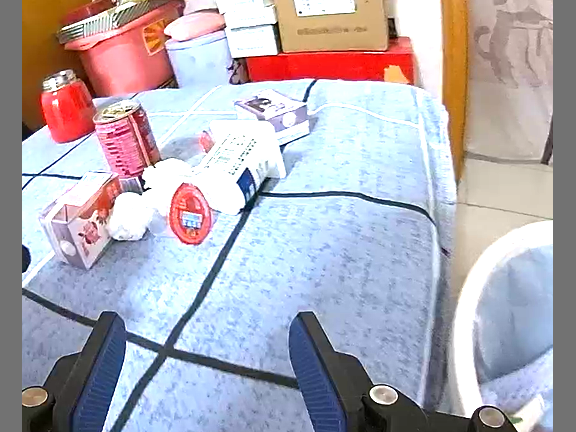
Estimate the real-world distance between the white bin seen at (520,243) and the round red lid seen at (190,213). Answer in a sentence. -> My estimate is 256 mm.
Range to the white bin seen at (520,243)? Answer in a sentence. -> Its depth is about 251 mm.
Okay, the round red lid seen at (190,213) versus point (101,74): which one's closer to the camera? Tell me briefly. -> Should be the round red lid seen at (190,213).
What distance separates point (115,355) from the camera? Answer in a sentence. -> The camera is 96 mm from point (115,355).
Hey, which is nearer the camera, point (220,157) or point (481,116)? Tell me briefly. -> point (220,157)
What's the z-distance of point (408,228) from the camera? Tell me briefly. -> 278 mm or so.
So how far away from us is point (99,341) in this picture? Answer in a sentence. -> The depth is 90 mm.
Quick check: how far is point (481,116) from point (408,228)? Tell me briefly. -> Approximately 1155 mm.
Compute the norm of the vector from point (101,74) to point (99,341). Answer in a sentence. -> That's roughly 965 mm.
